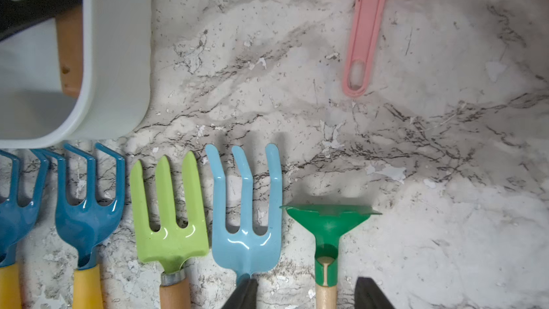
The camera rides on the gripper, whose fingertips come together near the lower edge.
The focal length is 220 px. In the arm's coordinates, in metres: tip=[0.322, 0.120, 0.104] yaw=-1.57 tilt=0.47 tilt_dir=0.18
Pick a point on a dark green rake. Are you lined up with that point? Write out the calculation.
Dark green rake: at (328, 224)
Going straight down, the gripper lands at: (311, 233)
Offset right in the picture ~ 0.013 m
Offset up in the picture ~ 0.009 m
Picture right, in the arm's axes = (cos(yaw), sin(yaw)) = (cos(-1.57), sin(-1.57)) = (0.001, -1.000)
Picture up, in the arm's axes = (-sin(yaw), cos(yaw)) = (1.000, 0.001)
Move = offset right * picture right + offset up * picture up = 0.013 * (0.001, -1.000) + 0.009 * (1.000, 0.001) = (0.009, -0.013) m
Target = tip + move = (0.322, 0.120) + (0.009, -0.013) = (0.331, 0.107) m
Length of the move = sqrt(0.009**2 + (-0.013)**2) = 0.016 m
Lined up (within 0.02 m)? 0.016 < 0.02, so yes
